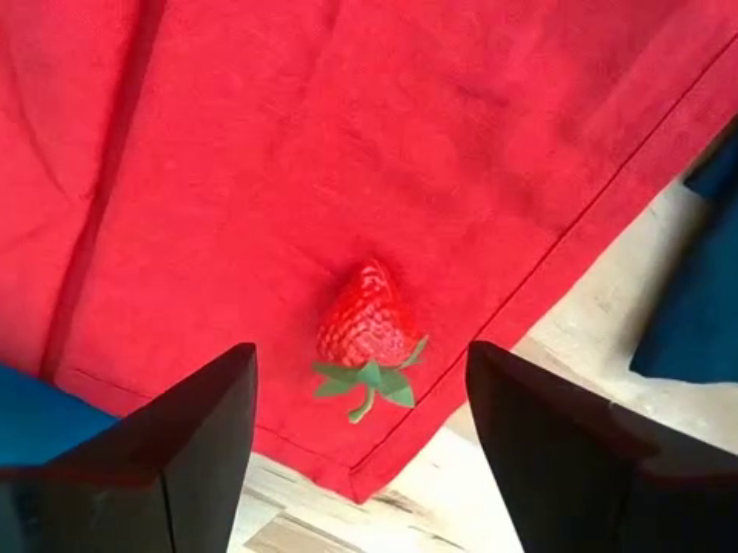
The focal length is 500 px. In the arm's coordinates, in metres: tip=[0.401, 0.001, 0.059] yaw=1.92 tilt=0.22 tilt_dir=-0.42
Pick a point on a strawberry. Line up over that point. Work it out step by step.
Strawberry: at (371, 343)
Going straight down, the gripper lands at: (383, 244)
Error right in the image ≈ -0.001 m
Error up in the image ≈ -0.023 m
Image right, in the arm's axes = (cos(yaw), sin(yaw)) = (cos(1.92), sin(1.92)) = (-0.342, 0.940)
Image up, in the arm's axes = (-sin(yaw), cos(yaw)) = (-0.940, -0.342)
Move = error right * image right + error up * image up = -0.001 * (-0.342, 0.940) + (-0.023) * (-0.940, -0.342) = (0.022, 0.007) m
Goal = tip + move = (0.401, 0.001) + (0.022, 0.007) = (0.423, 0.008) m
Distance to move = sqrt(0.022^2 + 0.007^2) = 0.023 m
Lined up to begin with (within 0.02 m)? 0.023 >= 0.02, so no
